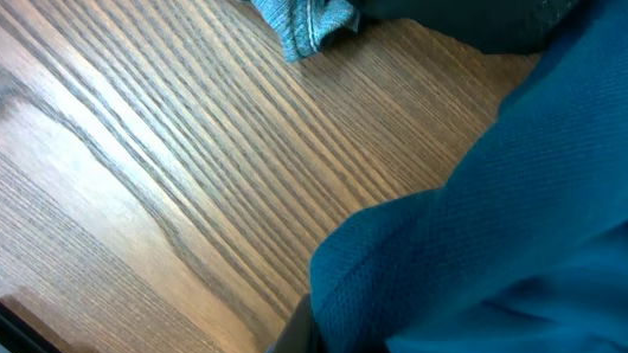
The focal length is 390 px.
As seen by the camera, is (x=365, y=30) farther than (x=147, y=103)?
No

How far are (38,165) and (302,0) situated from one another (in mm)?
180

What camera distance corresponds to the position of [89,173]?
22.4 cm

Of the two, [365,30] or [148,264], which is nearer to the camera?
[365,30]

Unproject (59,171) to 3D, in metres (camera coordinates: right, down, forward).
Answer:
(-0.145, -0.003, 0.226)

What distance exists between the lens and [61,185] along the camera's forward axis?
228mm

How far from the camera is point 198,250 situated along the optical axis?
8.90 inches

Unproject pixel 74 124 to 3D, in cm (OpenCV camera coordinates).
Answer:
(-13.2, -2.8, 21.8)

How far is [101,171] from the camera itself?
0.730 ft

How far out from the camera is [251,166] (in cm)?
21.1

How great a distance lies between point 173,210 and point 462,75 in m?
0.17

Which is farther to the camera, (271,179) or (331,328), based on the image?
(271,179)

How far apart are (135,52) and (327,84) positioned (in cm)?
10.2

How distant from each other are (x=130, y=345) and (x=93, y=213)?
8.7 cm

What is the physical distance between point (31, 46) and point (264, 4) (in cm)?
14.2

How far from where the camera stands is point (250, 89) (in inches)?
7.97

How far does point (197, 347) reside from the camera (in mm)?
241

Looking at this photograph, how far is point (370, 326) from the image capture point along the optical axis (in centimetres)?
7.4

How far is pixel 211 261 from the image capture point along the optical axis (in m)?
0.23

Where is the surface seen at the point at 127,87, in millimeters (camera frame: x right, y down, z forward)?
(-99, -48, 210)

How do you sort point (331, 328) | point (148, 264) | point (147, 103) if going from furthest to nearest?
point (148, 264) → point (147, 103) → point (331, 328)

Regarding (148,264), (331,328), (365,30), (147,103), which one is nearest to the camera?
(331,328)

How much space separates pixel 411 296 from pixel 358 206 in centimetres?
13.1
